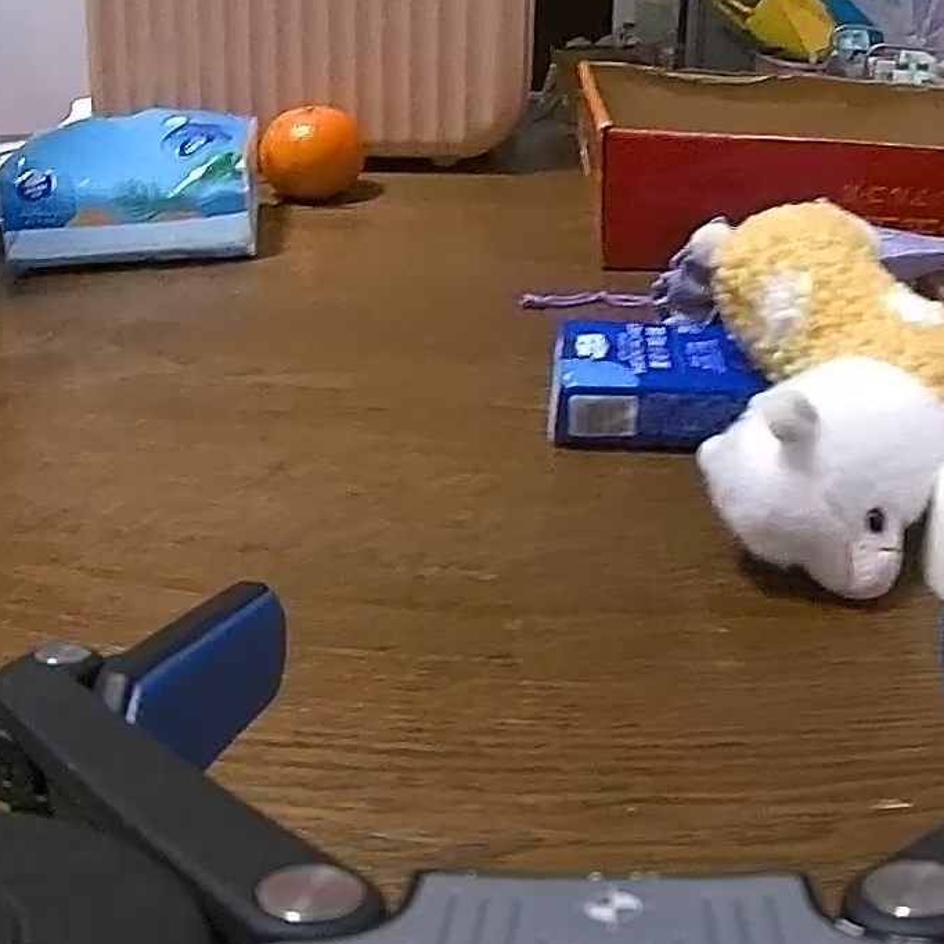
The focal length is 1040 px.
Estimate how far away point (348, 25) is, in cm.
62.8
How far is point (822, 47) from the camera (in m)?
2.463
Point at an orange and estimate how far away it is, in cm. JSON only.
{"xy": [312, 146], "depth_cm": 58.4}
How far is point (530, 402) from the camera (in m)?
0.380
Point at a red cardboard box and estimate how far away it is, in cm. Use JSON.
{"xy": [680, 151], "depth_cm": 48.9}
